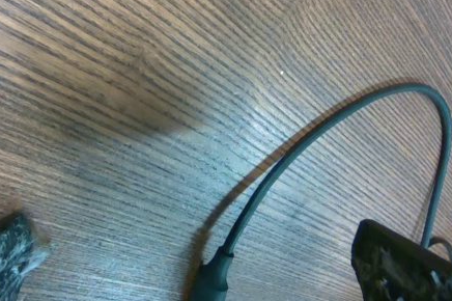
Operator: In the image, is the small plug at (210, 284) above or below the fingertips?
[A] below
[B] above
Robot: A
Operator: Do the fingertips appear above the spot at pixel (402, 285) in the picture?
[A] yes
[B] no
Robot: A
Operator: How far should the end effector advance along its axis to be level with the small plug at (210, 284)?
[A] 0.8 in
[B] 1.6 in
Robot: A
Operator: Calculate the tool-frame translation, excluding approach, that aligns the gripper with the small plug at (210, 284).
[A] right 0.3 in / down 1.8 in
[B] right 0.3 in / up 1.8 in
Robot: A
